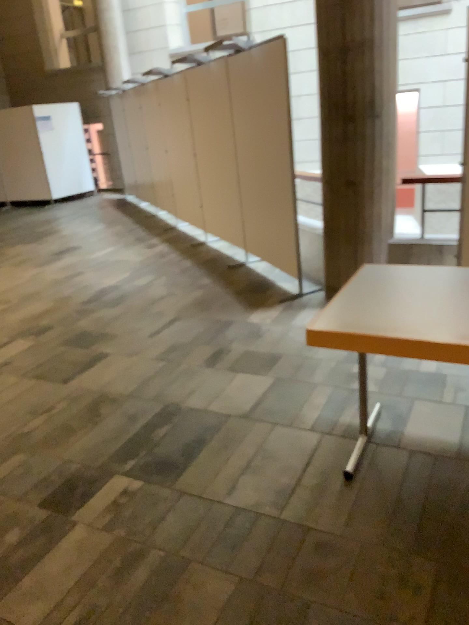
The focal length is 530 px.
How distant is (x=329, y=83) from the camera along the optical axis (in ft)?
11.8

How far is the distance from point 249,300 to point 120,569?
2784 millimetres

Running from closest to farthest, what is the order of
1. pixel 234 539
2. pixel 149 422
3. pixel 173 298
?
pixel 234 539 → pixel 149 422 → pixel 173 298

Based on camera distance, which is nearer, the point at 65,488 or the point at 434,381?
the point at 65,488

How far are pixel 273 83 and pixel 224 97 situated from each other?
1.00 metres

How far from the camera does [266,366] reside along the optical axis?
3.29 metres

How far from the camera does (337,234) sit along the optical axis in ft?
13.0

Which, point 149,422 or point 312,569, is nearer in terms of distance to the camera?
point 312,569

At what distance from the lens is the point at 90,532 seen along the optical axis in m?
2.09

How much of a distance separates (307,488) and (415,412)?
30.4 inches

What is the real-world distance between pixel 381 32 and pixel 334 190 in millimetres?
1050

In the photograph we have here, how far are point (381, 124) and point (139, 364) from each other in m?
2.29

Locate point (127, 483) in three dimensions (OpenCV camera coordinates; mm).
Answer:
(-483, 769, 2344)

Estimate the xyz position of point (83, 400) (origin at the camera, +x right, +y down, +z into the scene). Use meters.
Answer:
(-0.89, 0.53, 3.09)

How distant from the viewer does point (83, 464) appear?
8.22 feet

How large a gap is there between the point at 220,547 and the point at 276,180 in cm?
317

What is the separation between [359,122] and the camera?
11.8ft

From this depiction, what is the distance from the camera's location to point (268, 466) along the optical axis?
237 centimetres

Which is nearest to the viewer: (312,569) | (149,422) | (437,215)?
(312,569)

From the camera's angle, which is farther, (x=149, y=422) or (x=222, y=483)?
(x=149, y=422)

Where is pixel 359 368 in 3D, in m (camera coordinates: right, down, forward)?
(0.57, 0.27, 2.44)

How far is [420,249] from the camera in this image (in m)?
3.96

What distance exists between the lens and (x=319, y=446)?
2475 millimetres
